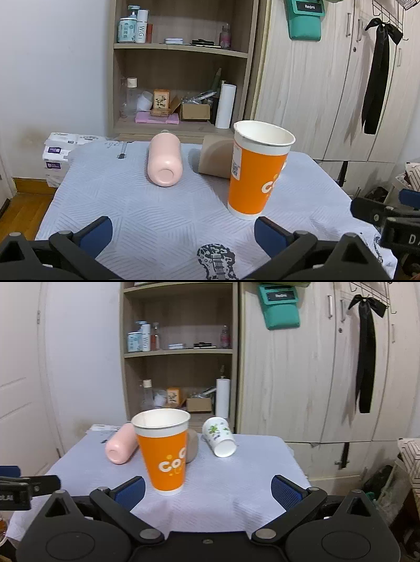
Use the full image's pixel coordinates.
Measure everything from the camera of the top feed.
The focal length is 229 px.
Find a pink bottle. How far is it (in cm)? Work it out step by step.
Location: (164, 163)
Endpoints: (147, 159), (181, 159)
Size in pixels = 181 − 147 = 34 px
Physical size ≈ 5.8 cm
Distance from the camera = focal length × physical size / size in pixels = 229 × 5.8 / 34 = 39.1 cm
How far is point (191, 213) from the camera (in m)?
0.34
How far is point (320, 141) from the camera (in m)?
0.81
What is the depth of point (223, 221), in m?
0.33
